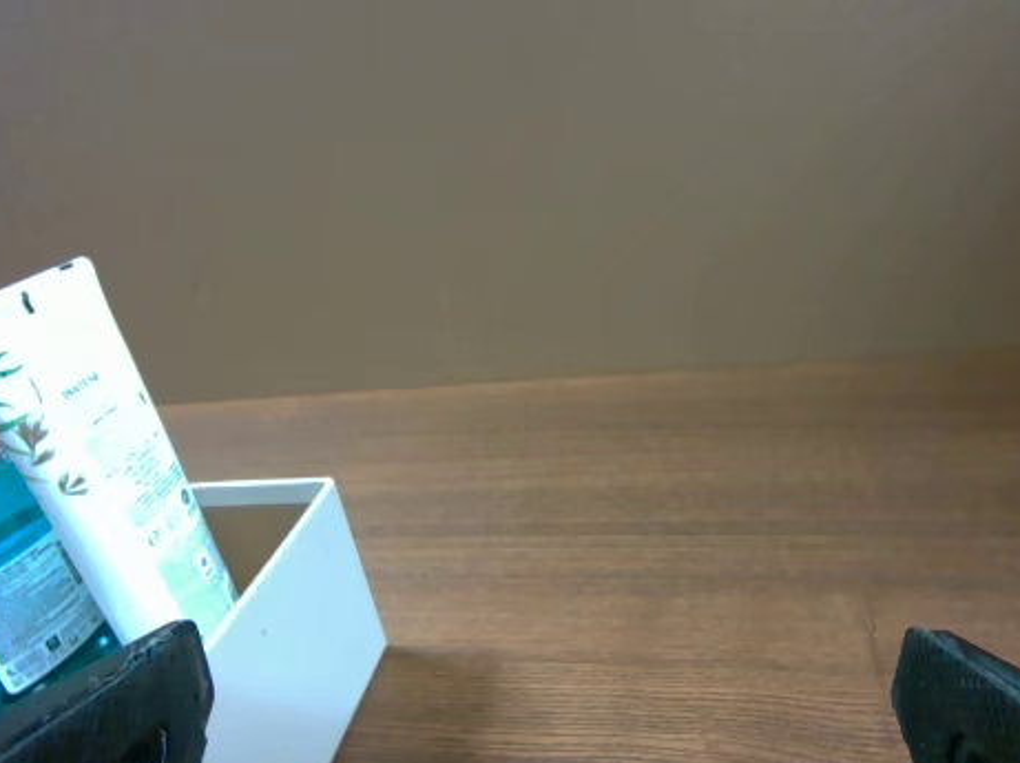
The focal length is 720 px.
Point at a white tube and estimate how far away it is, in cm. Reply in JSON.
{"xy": [34, 343], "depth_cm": 25.3}
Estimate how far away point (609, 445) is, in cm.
52.4
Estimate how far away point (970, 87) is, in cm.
49.2
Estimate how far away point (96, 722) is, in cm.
7.2
